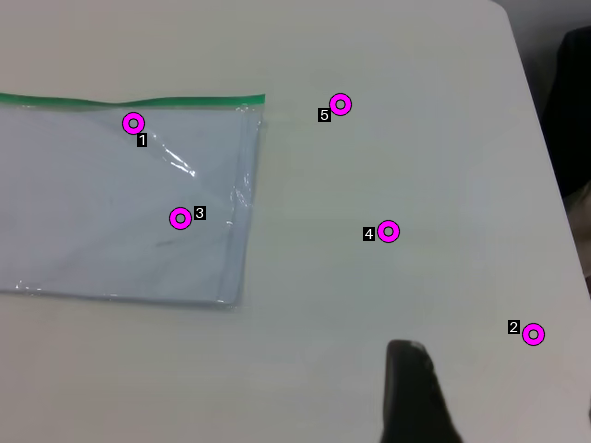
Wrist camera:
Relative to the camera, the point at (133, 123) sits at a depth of 61.1 cm.
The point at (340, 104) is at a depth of 63.2 cm.
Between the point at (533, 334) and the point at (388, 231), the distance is 15.7 cm.
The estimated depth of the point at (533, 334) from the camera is 50.0 cm.
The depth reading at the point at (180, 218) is 55.1 cm.
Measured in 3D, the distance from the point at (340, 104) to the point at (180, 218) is 22.3 cm.
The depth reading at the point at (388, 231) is 55.0 cm.
